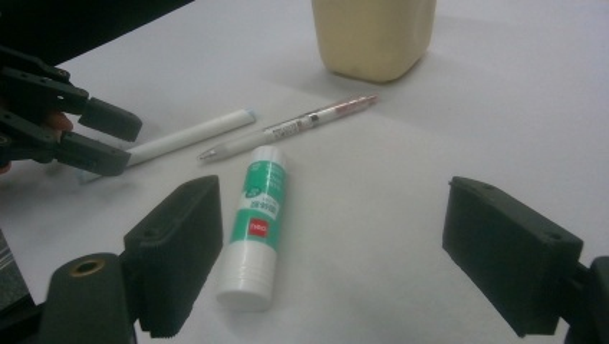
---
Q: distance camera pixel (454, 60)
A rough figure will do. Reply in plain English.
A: Pixel (454, 60) is at a depth of 277 mm.
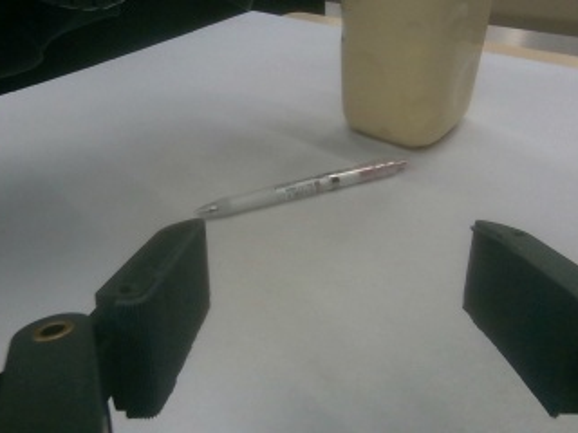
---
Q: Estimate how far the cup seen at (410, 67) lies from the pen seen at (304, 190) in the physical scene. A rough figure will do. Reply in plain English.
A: As the crow flies, the pen seen at (304, 190) to the cup seen at (410, 67) is 104 mm.
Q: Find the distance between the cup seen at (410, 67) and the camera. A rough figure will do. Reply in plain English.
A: The distance from the camera to the cup seen at (410, 67) is 249 mm.
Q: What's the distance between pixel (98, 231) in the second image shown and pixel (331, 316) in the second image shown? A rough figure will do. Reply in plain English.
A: Pixel (331, 316) in the second image shown lies at a distance from pixel (98, 231) in the second image shown of about 162 mm.
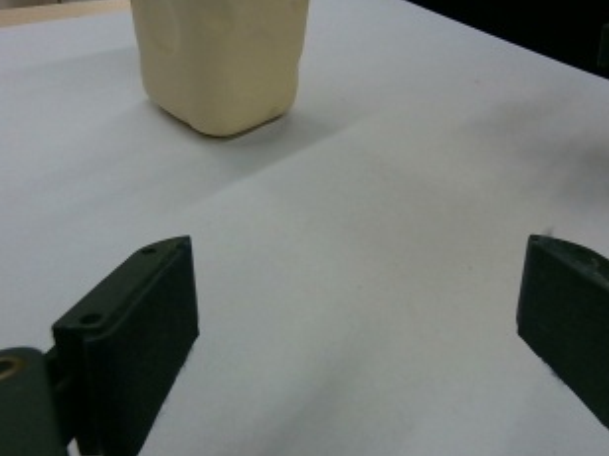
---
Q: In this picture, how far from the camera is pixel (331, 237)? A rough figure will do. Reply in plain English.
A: Looking through the camera, pixel (331, 237) is about 221 mm away.
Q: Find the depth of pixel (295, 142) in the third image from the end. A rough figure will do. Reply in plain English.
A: From the lens, pixel (295, 142) in the third image from the end is about 236 mm away.
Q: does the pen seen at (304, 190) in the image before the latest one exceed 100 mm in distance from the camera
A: Yep.
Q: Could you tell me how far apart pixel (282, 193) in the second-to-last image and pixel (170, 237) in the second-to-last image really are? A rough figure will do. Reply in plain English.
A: Pixel (282, 193) in the second-to-last image and pixel (170, 237) in the second-to-last image are 167 mm apart.
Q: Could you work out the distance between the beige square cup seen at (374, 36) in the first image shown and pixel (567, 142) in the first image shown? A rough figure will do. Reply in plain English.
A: As the crow flies, the beige square cup seen at (374, 36) in the first image shown to pixel (567, 142) in the first image shown is 146 mm.
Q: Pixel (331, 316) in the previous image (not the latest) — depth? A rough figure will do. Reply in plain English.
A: The photo places pixel (331, 316) in the previous image (not the latest) at a depth of 191 mm.
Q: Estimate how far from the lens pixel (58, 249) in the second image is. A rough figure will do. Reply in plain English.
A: Pixel (58, 249) in the second image has a depth from the camera of 246 mm.
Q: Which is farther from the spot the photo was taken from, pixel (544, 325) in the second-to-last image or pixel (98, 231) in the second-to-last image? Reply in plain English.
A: Ranking pixel (544, 325) in the second-to-last image and pixel (98, 231) in the second-to-last image by depth, the farther comes out as pixel (98, 231) in the second-to-last image.
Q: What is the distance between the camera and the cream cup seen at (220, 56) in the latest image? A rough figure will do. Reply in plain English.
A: The range from the camera to the cream cup seen at (220, 56) in the latest image is 225 mm.
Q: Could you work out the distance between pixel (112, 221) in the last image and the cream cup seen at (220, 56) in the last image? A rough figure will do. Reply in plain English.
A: The estimated distance from the cream cup seen at (220, 56) in the last image to pixel (112, 221) in the last image is 101 mm.
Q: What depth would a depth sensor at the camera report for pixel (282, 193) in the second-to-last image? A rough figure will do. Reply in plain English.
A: The distance between the camera and pixel (282, 193) in the second-to-last image comes out to 255 mm.
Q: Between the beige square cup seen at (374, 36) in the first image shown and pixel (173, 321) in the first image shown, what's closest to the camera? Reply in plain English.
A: Of the beige square cup seen at (374, 36) in the first image shown and pixel (173, 321) in the first image shown, the shallower in depth is pixel (173, 321) in the first image shown.
